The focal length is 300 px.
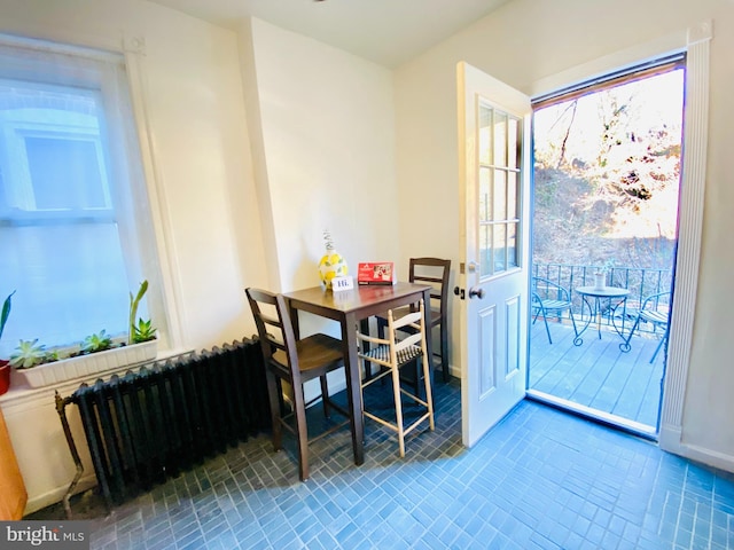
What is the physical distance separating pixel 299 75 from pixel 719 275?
2.62m

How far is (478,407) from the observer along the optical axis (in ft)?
5.93

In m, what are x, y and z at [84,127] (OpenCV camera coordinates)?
(-1.51, -0.79, 1.62)

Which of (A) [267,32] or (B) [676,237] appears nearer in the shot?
(B) [676,237]

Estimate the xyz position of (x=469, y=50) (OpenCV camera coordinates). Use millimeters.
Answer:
(719, -1571, 2125)

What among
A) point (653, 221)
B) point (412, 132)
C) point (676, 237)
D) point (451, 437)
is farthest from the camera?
point (653, 221)

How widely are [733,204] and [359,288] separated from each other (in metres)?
1.90

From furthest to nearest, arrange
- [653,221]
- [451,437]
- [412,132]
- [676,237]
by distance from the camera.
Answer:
1. [653,221]
2. [412,132]
3. [451,437]
4. [676,237]

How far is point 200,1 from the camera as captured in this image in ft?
5.56

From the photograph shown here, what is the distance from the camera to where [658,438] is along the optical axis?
170 cm

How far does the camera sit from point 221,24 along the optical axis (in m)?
1.91

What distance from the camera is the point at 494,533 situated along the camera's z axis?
130cm

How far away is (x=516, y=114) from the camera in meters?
1.83

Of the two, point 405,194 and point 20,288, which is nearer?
point 20,288

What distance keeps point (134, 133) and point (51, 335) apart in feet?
3.87

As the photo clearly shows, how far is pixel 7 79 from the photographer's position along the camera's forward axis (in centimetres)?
145

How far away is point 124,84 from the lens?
1699 millimetres

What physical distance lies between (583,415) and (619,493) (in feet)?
2.00

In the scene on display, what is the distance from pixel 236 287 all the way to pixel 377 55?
82.7 inches

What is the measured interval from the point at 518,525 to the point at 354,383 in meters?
0.95

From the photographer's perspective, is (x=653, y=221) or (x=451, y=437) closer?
(x=451, y=437)

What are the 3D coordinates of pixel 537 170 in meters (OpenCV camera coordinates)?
(2.19, -1.35, 3.89)

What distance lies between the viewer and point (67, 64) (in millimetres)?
1564
